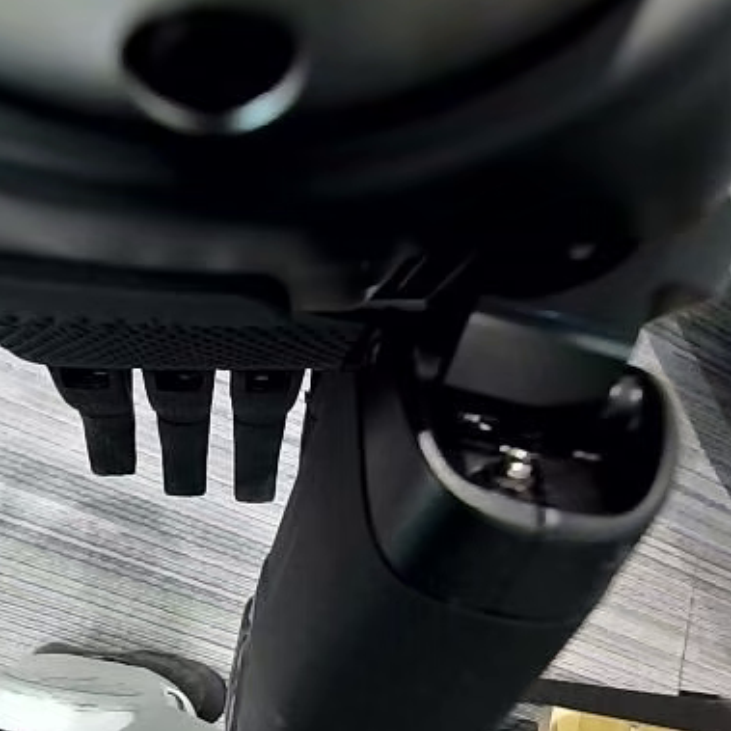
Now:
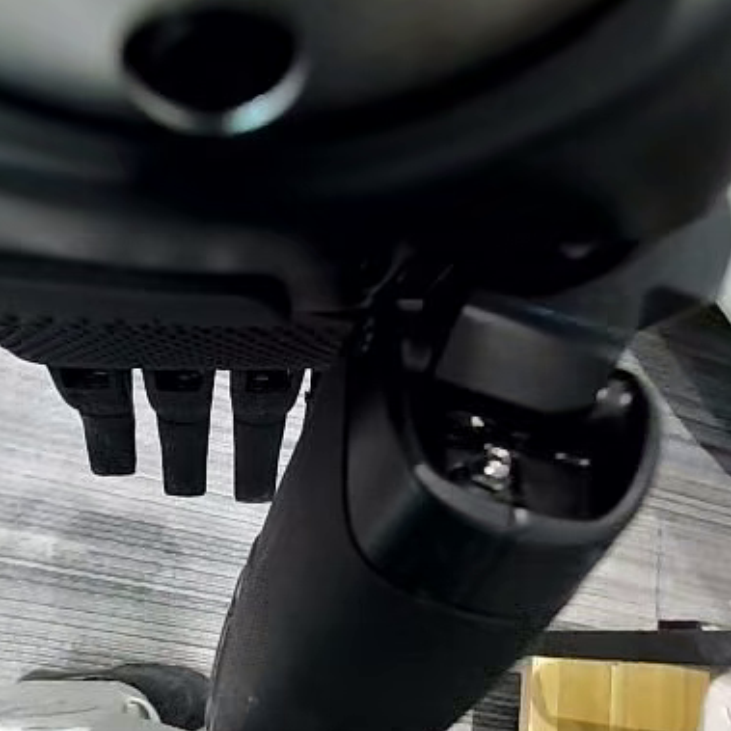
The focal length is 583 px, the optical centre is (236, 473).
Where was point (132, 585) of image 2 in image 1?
[159, 573]
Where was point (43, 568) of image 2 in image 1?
[76, 543]
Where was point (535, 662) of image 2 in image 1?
[554, 713]
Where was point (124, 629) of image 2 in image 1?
[144, 615]
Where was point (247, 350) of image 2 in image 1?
on the gripper
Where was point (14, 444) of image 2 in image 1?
[65, 416]
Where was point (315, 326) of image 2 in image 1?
on the gripper
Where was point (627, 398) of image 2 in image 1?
on the gripper
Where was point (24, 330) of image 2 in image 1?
on the gripper
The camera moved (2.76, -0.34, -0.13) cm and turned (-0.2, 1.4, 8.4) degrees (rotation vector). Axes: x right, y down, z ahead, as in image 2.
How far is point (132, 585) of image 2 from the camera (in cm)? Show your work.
Match in image 1: (159, 573)
Lens distortion: small
Without the rotation = (159, 573) rotated by (0.2, -1.4, -8.4) degrees = (160, 582)
Parallax in x = 160 − 132 = 28 px
Pixels from centre = 160 − 236 = -76 px
Depth = (focal length × move right − pixels from centre × move ahead) / parallax = (583 × 2.76 − (-76) × (-0.13)) / 28 = (1609.08 − 9.88) / 28 = 1599.2 / 28 = 57.1 cm
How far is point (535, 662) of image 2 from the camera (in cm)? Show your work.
Match in image 1: (554, 713)
Lens distortion: small
Without the rotation = (554, 713) rotated by (0.2, -1.4, -8.4) degrees = (566, 660)
Parallax in x = 566 − 535 = 31 px
Pixels from centre = 566 − 236 = 330 px
Depth = (focal length × move right − pixels from centre × move ahead) / parallax = (583 × 2.76 − 330 × (-0.13)) / 31 = (1609.08 − (-42.9)) / 31 = 1651.98 / 31 = 53.3 cm
